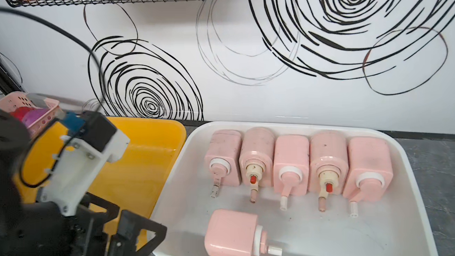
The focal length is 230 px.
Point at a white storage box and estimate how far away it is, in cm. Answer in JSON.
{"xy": [384, 241], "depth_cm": 33.3}
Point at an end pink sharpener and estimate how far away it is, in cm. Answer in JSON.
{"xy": [235, 239], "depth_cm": 29.0}
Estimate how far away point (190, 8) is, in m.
0.442
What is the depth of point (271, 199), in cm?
40.3
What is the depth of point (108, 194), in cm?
46.3
